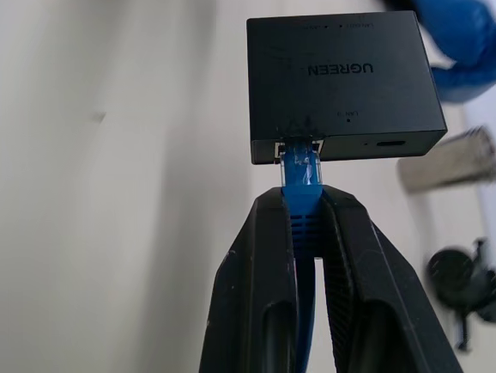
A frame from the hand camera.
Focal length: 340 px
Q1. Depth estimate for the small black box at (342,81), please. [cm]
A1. 10.2

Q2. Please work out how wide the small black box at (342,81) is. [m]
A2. 0.056

